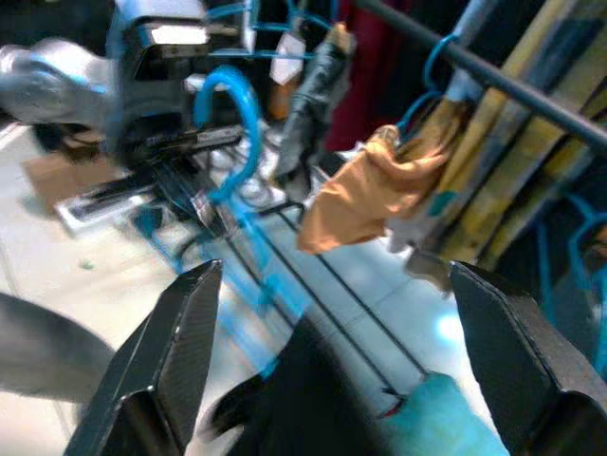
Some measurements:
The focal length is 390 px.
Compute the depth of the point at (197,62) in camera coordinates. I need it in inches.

around 10.0 inches

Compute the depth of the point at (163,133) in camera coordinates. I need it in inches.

around 10.7 inches

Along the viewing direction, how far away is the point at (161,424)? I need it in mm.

around 70 millimeters

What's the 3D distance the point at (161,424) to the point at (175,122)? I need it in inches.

around 9.6 inches

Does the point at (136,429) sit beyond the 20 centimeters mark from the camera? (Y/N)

N

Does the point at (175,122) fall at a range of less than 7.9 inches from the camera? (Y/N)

N

